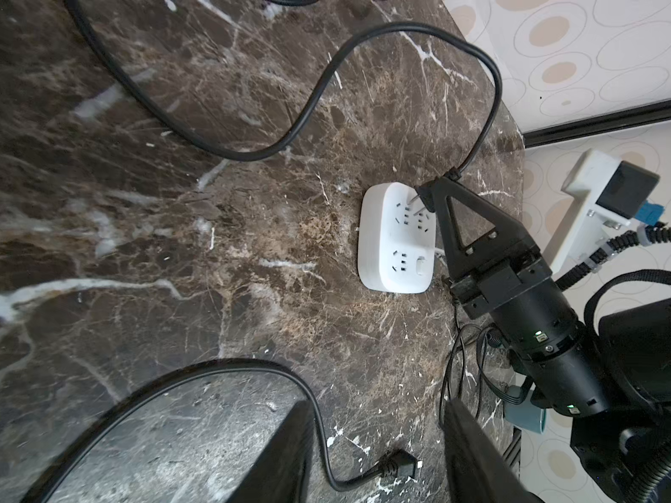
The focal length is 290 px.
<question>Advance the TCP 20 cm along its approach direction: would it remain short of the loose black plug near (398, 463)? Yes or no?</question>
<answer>No</answer>
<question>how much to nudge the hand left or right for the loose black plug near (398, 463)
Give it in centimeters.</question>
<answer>Right 2.3 cm</answer>
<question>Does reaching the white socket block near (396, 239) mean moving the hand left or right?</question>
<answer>Right</answer>
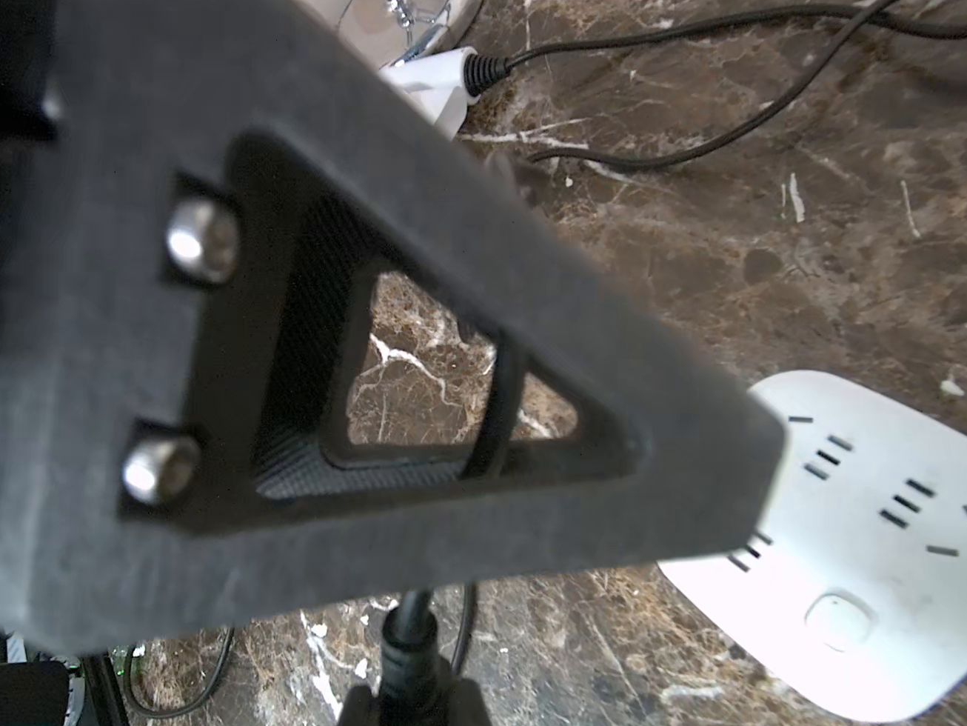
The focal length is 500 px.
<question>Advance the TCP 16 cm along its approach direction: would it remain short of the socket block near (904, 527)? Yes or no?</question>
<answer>No</answer>
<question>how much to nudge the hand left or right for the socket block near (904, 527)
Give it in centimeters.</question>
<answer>Right 16.5 cm</answer>
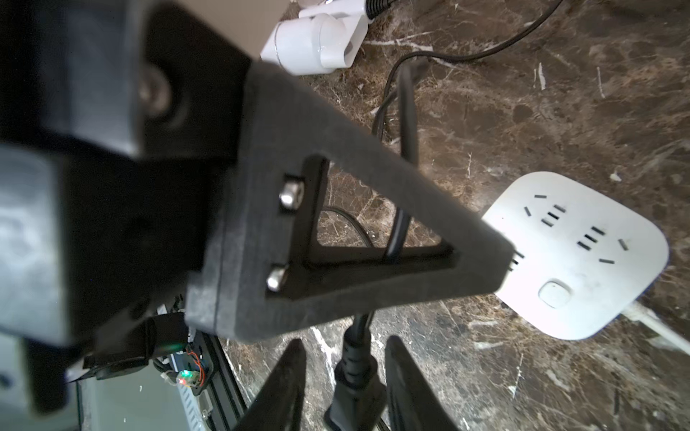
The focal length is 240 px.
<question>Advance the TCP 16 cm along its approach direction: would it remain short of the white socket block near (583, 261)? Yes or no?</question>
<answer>No</answer>
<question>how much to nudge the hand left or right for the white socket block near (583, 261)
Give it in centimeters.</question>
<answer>Right 16.7 cm</answer>
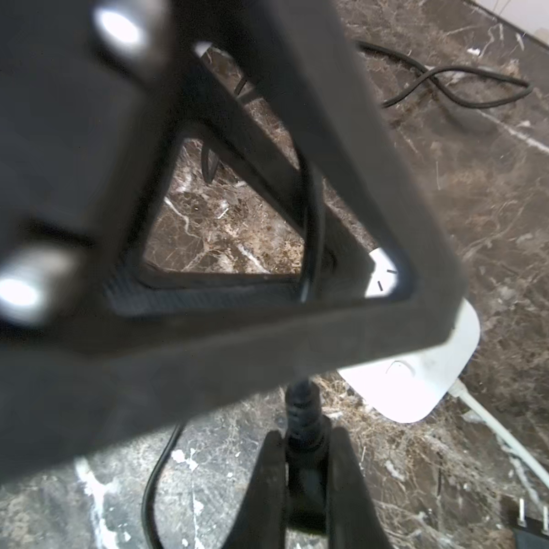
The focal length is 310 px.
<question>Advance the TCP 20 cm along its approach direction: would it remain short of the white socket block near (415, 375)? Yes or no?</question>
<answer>No</answer>
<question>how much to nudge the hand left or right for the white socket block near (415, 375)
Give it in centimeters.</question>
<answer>Right 7.3 cm</answer>
